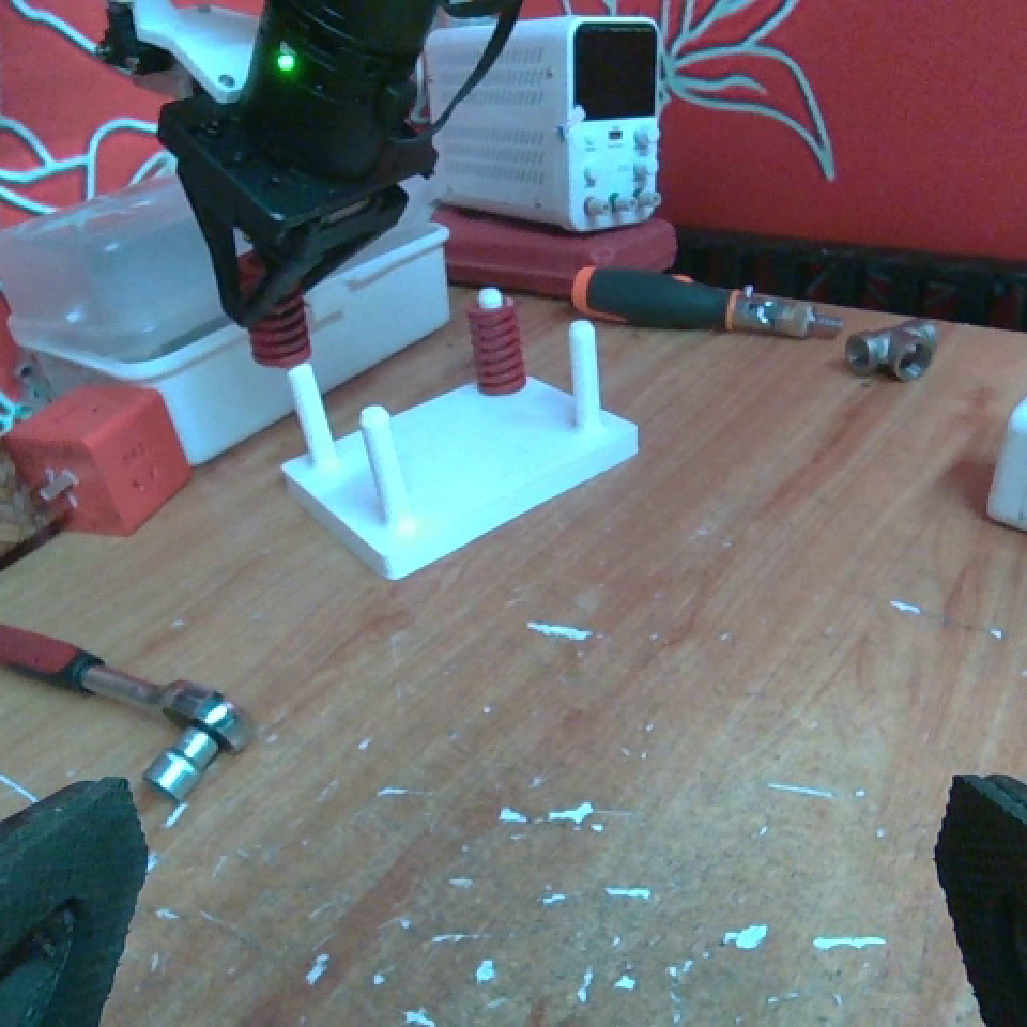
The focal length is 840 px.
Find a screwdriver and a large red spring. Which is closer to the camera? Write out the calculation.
Screwdriver: pixel (615, 294), depth ~ 58.4 cm
Large red spring: pixel (497, 341), depth ~ 48.0 cm
Compare the depths: 48.0 < 58.4
Closer: large red spring
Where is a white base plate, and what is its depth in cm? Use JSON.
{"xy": [482, 458], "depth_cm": 44.0}
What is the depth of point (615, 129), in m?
0.62
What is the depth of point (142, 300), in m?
0.44
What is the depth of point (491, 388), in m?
0.50
